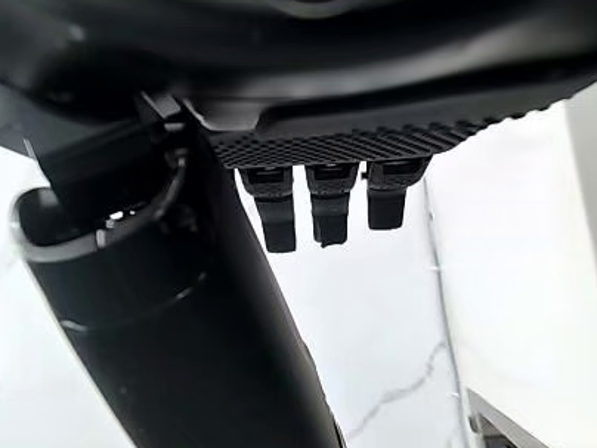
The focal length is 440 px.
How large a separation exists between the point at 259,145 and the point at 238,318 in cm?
2.8

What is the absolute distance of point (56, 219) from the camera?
0.059 meters

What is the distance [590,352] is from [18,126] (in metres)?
0.268

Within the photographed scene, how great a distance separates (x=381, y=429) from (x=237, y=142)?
0.777 metres

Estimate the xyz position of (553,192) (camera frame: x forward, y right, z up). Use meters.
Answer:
(0.254, 0.136, 0.015)

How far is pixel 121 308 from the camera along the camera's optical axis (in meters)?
0.058

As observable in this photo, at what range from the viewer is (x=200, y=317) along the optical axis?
0.200 feet

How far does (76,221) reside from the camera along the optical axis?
0.059 m

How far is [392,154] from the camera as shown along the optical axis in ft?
0.289

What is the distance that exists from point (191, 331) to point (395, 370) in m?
0.754

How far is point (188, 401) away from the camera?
0.064 m

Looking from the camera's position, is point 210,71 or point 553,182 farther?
point 553,182

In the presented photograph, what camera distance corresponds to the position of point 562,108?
10.25 inches

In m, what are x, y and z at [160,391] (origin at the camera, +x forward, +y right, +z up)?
(0.063, -0.021, -0.025)

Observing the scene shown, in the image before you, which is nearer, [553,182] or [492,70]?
[492,70]

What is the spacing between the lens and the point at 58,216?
0.195 ft

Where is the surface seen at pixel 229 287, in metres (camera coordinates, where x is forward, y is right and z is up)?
(0.063, -0.010, -0.009)

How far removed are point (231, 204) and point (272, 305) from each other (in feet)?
0.056

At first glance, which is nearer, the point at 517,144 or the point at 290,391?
the point at 290,391

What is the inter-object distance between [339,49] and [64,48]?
2.9 centimetres

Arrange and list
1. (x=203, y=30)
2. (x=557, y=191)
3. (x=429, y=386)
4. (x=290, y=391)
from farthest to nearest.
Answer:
(x=429, y=386) → (x=557, y=191) → (x=290, y=391) → (x=203, y=30)

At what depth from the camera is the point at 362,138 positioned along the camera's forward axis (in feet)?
0.247

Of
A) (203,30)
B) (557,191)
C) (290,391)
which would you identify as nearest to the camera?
(203,30)
